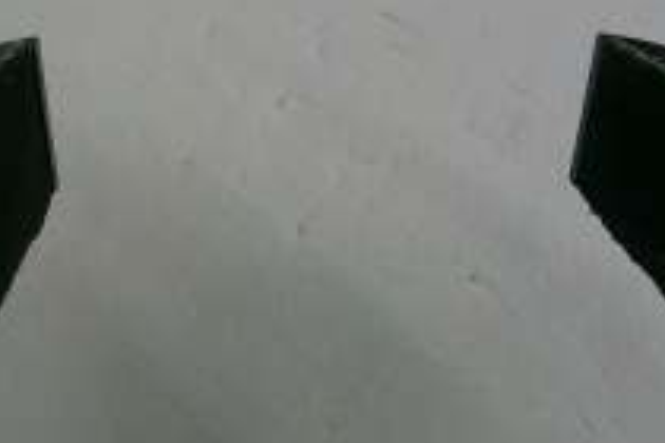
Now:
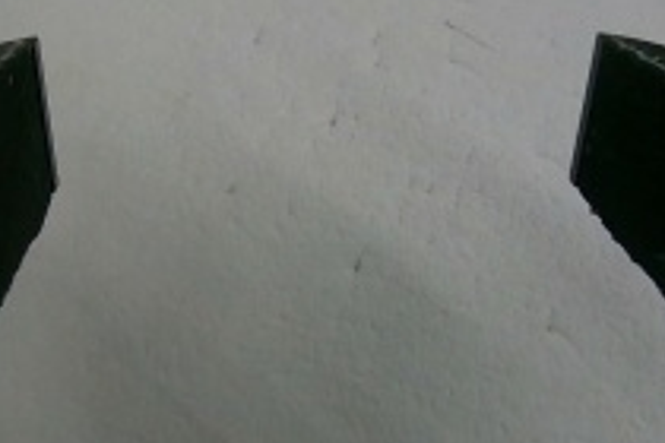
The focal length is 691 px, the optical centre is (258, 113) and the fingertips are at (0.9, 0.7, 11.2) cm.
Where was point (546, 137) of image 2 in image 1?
[472, 113]
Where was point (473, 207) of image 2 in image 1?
[407, 176]
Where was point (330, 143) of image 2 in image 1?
[278, 121]
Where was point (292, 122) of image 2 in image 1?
[243, 103]
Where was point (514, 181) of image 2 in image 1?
[446, 153]
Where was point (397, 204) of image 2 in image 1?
[337, 172]
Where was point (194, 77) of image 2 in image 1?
[153, 65]
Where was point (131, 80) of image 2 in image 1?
[95, 68]
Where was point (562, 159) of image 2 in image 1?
[487, 135]
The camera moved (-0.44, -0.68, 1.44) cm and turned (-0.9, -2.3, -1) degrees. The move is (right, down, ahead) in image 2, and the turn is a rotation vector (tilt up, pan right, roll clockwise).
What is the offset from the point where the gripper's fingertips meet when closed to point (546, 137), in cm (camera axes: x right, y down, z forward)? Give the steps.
Same point in image 1: (472, 113)
Lens distortion: small
Corrected for the turn = (472, 113) rotated by (0.9, 2.3, 1) degrees = (503, 106)
Shift in x = 503 − 546 = -43 px
Pixels from centre = 503 − 258 = 245 px
Depth = (focal length × move right − pixels from centre × move ahead) ÷ shift = (691 × (-0.44) − 245 × 1.44) ÷ (-43) = (-304.04 − 352.8) ÷ (-43) = -656.84 ÷ (-43) = 15.3 cm
Right of the camera = (x − centre x) × depth ÷ focal length = (546 − 258) × 15.3 ÷ 691 = 6.4 cm
Down from the camera = (y − centre y) × depth ÷ focal length = (137 − 113) × 15.3 ÷ 691 = 0.5 cm
Offset = (right, down, depth) − fingertips = (6.4, 0.5, 15.3) − (0.9, 0.7, 11.2) = (5.5, -0.2, 4.1) cm
If I closed now, would that point be between the fingertips? no
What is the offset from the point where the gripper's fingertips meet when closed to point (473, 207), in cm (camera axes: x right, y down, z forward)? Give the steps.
Same point in image 1: (407, 176)
Lens distortion: small
Corrected for the turn = (407, 176) rotated by (0.9, 2.3, 1) degrees = (435, 168)
Shift in y = 168 − 207 = -39 px
Pixels from centre = 168 − 113 = 55 px
Depth = (focal length × move down − pixels from centre × move ahead) ÷ shift = (691 × (-0.68) − 55 × 1.44) ÷ (-39) = (-469.88 − 79.2) ÷ (-39) = -549.08 ÷ (-39) = 14.1 cm
Right of the camera = (x − centre x) × depth ÷ focal length = (473 − 258) × 14.1 ÷ 691 = 4.4 cm
Down from the camera = (y − centre y) × depth ÷ focal length = (207 − 113) × 14.1 ÷ 691 = 1.9 cm
Offset = (right, down, depth) − fingertips = (4.4, 1.9, 14.1) − (0.9, 0.7, 11.2) = (3.5, 1.2, 2.9) cm
If I closed now, would that point be between the fingertips? no
